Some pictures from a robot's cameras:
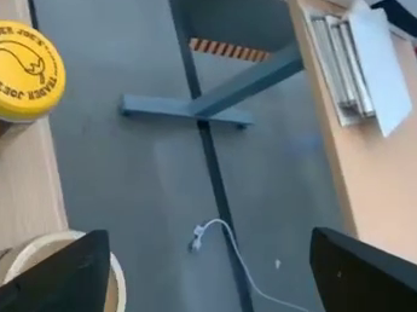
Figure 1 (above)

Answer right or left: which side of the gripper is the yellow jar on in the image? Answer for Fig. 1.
Left.

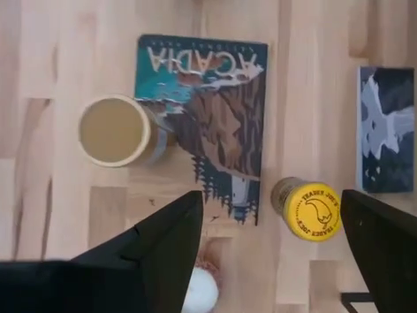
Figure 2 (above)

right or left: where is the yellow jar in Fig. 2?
Right.

